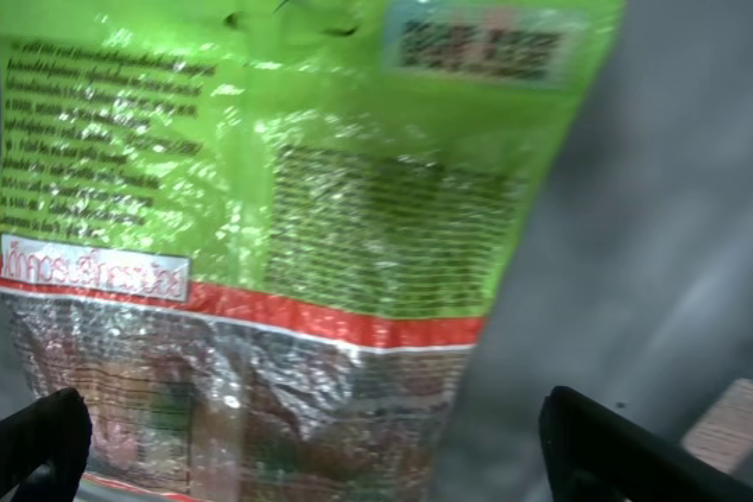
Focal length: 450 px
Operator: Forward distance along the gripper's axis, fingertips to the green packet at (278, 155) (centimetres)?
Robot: about 3.2 cm
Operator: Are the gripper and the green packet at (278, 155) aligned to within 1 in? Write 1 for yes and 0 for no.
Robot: 0
